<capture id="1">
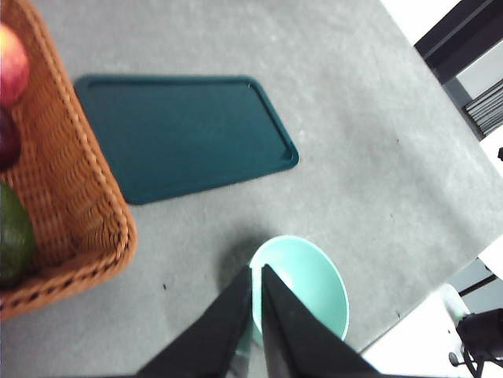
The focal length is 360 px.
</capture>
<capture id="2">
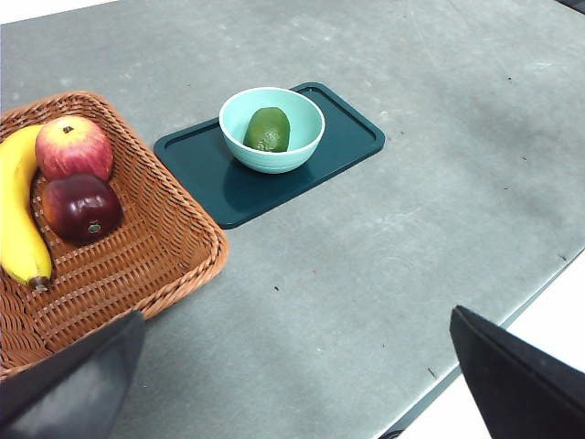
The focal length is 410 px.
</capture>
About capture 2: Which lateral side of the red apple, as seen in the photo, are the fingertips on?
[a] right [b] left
[a]
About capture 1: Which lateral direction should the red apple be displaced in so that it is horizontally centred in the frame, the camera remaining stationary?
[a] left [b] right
[b]
